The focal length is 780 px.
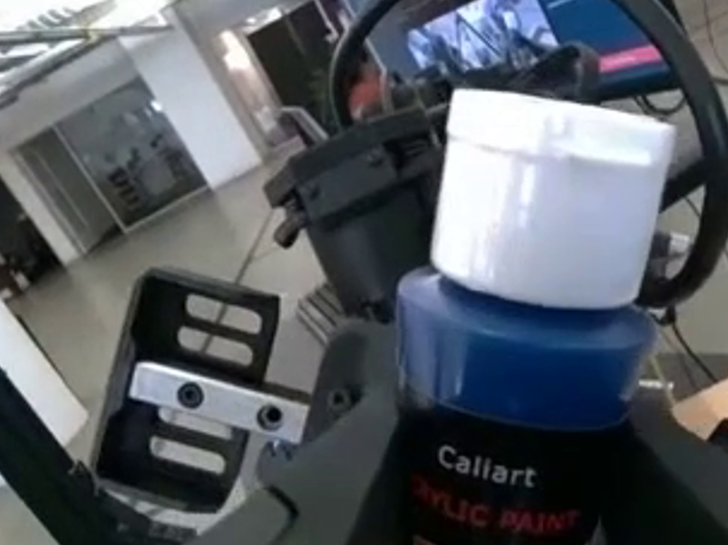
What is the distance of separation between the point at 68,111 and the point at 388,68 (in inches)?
191.26

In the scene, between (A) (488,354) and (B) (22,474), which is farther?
(B) (22,474)

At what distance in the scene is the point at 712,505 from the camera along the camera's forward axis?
0.069m

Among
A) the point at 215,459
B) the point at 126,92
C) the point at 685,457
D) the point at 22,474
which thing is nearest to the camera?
the point at 685,457

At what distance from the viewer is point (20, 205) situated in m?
5.730

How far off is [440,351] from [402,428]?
0.012m

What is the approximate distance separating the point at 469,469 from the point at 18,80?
5.949 metres

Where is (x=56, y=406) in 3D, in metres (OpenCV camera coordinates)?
(-1.712, 0.757, 4.493)

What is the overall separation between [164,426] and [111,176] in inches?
233.78

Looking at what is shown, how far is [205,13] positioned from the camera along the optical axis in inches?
218.77

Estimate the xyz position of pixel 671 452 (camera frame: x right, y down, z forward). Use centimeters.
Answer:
(3.3, 2.0, 8.2)

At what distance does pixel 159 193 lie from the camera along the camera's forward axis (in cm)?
591.8

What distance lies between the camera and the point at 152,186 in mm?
5892

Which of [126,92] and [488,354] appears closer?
[488,354]

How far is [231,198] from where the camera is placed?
229.45 inches

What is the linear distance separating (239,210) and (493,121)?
18.543 feet

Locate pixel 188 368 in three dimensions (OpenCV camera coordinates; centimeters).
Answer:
(-4.4, 2.5, 20.2)

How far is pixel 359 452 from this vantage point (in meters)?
0.084

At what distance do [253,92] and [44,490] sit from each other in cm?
538.9

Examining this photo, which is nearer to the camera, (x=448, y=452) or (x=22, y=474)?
(x=448, y=452)

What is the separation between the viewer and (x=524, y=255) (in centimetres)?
8.5

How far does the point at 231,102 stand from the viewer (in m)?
5.722

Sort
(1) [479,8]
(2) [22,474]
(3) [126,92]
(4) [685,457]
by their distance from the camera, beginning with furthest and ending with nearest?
(3) [126,92] → (1) [479,8] → (2) [22,474] → (4) [685,457]
